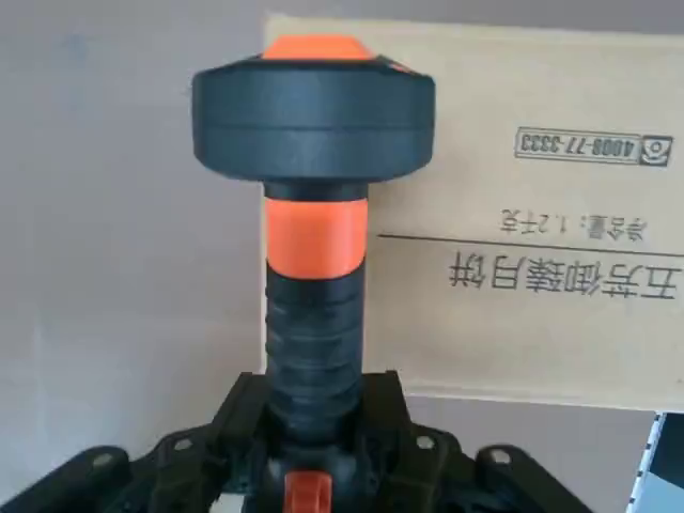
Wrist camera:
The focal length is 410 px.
[request] depth from camera for the spot at pixel (113,341)
[reply] Roughly 49.8 centimetres from the viewpoint.
[request] Estimate the distance between the camera and the spot at pixel (220,236).
[reply] Depth: 46.4 centimetres.
[request] the spot at pixel (611,139) or the spot at pixel (184,76) nearer to camera
[reply] That would be the spot at pixel (611,139).
[request] Find out if the spot at pixel (440,105) is farther than 41 centimetres from the camera
[reply] no
[request] is the spot at pixel (559,277) closer than 40 centimetres to the camera
[reply] yes
[request] Tell me the distance from the viewpoint to the spot at pixel (496,83).
[reply] 20.1 centimetres from the camera.
